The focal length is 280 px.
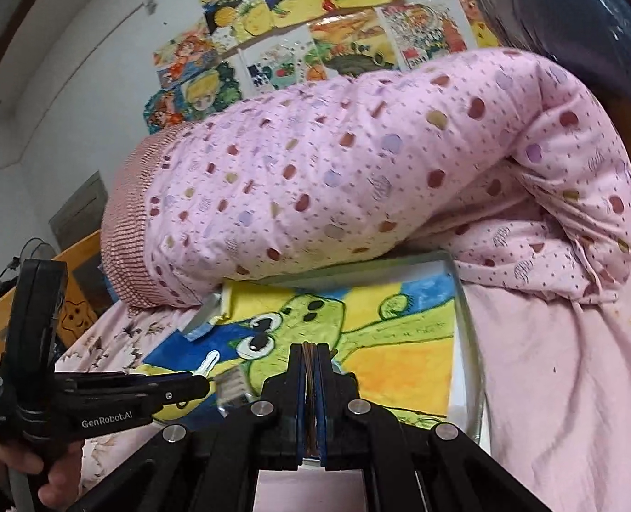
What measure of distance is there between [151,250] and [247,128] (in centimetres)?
24.0

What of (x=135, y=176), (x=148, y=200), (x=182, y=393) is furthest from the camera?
(x=135, y=176)

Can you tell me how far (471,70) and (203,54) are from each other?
1080mm

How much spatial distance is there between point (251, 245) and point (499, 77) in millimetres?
311

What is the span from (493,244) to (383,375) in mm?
180

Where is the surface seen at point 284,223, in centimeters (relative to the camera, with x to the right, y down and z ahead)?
(-3.3, -3.5, 29.6)

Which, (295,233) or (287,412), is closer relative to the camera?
(287,412)

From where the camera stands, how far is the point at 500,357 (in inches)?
7.45

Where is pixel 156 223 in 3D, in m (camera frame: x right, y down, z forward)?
(-0.248, -0.056, 0.392)

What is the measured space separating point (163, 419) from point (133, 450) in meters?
0.07

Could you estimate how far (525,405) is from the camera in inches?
5.49

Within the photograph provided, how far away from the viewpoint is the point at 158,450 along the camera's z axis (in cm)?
5.0

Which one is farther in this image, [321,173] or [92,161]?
[92,161]

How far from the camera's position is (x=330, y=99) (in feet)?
1.07

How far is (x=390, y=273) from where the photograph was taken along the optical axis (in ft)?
1.10

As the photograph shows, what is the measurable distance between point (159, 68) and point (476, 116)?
126.8 centimetres

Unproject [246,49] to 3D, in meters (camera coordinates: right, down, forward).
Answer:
(-0.245, -0.776, 0.824)

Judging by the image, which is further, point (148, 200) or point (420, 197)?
point (148, 200)

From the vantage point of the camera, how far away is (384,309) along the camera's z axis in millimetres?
302

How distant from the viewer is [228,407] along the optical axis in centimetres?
19.4

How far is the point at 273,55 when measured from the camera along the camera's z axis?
826 mm

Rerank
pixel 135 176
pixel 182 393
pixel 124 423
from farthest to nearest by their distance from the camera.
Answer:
pixel 135 176 → pixel 182 393 → pixel 124 423

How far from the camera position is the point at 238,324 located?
0.38 metres
